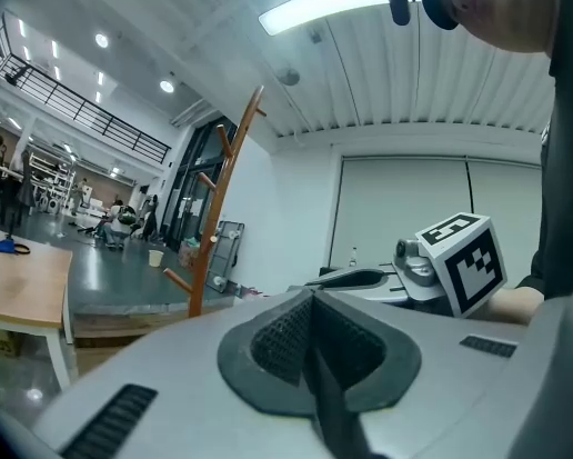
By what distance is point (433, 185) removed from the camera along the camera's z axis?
1552 millimetres

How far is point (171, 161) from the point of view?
15.027 feet

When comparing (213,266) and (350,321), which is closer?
(350,321)

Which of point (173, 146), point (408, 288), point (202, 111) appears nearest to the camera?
point (408, 288)

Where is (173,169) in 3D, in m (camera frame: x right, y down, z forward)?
(-3.524, -1.745, 4.581)

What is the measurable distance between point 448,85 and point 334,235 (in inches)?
86.46

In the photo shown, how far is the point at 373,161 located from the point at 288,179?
1275 mm

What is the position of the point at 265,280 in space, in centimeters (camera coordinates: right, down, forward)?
(-29.3, 71.6, 234.2)

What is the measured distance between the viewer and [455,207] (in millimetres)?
1384

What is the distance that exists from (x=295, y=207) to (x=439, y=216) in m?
1.853

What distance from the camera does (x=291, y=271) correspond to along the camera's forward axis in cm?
218.7

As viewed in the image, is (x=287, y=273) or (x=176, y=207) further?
(x=176, y=207)

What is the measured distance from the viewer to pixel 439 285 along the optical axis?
0.328 feet

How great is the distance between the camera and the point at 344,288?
0.501 ft

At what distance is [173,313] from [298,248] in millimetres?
1663

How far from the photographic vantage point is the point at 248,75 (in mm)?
1411

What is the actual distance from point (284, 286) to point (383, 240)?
1385 mm

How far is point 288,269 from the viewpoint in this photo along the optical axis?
87.18 inches

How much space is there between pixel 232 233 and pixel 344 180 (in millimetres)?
1860

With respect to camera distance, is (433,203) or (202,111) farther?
(202,111)

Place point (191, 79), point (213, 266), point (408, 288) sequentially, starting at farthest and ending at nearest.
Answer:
point (213, 266)
point (191, 79)
point (408, 288)

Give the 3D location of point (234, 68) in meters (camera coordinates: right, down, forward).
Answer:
(-0.628, -1.702, 1.328)

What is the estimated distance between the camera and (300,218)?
2.248 meters
